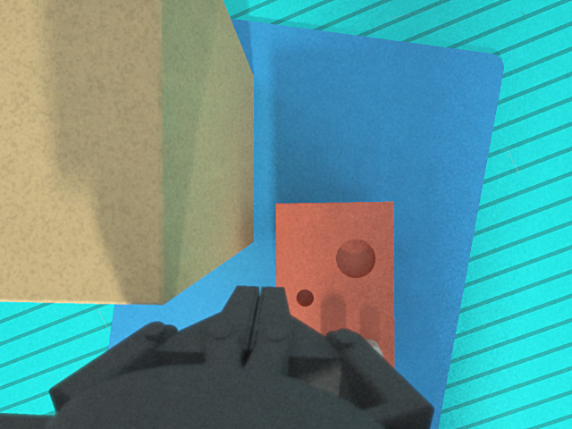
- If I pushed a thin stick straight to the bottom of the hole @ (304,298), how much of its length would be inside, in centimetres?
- 0.7cm
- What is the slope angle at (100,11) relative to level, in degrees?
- 0°
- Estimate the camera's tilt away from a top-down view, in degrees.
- 4°
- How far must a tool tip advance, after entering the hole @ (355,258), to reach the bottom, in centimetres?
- 0.6cm
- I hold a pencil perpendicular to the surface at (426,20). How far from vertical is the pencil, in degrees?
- 0°
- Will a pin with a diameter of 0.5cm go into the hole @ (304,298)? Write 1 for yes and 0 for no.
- 1
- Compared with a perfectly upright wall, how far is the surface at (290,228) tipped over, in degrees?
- 90°
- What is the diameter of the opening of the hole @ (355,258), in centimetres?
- 2.1cm
